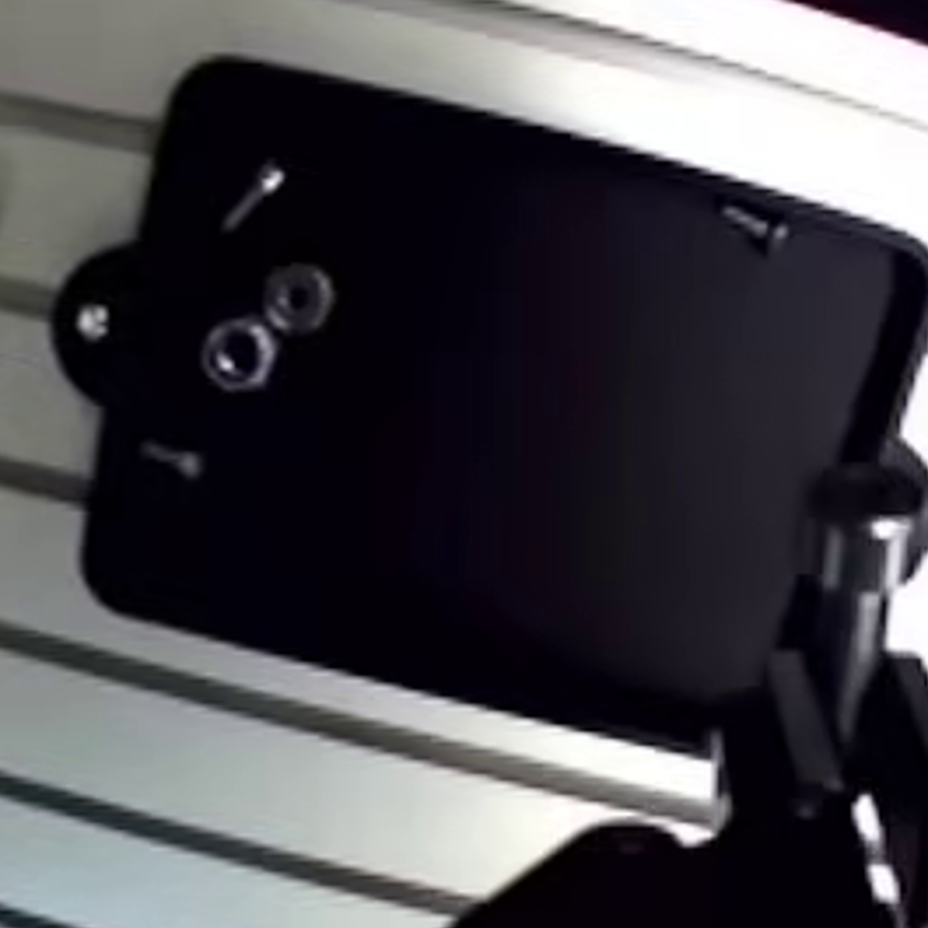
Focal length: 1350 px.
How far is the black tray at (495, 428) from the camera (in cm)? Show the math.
True span ~ 15.3 cm
Edges: (427, 690), (566, 133)
Span in the image = sqrt((566 - 427)**2 + (690 - 133)**2) = 574 px
Depth = focal length * true span / span in the image = 1350 * 15.3 / 574 = 36.0 cm
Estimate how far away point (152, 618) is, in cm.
35.5
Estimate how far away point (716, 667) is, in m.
0.369
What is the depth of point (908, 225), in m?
0.338
